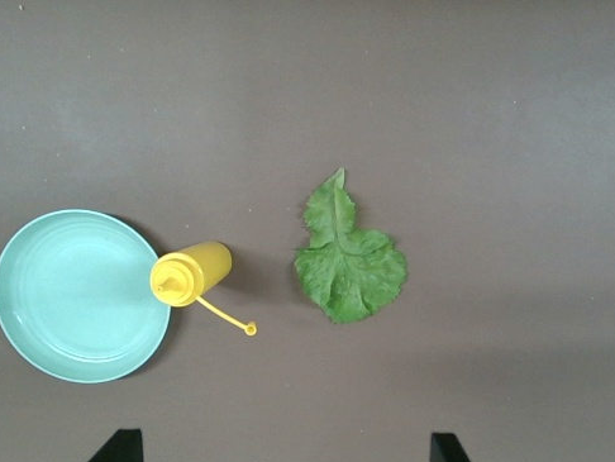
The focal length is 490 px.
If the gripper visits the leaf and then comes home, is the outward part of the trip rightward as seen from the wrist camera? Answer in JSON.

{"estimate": "yes"}

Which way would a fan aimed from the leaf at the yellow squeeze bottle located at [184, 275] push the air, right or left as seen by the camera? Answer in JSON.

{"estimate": "left"}

